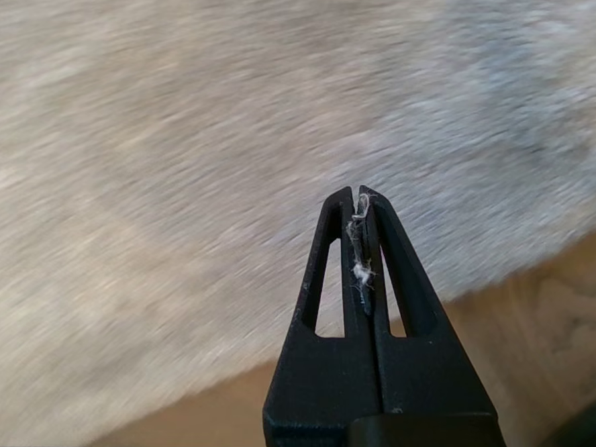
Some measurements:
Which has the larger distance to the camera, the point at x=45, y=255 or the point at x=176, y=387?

point at x=176, y=387

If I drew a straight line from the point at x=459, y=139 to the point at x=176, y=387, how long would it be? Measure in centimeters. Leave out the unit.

29.6

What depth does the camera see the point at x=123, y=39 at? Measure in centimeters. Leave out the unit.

20.0

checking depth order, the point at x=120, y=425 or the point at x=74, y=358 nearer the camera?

point at x=74, y=358

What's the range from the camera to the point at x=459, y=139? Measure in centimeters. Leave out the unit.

24.0

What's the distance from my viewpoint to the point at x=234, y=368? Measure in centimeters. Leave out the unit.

35.5

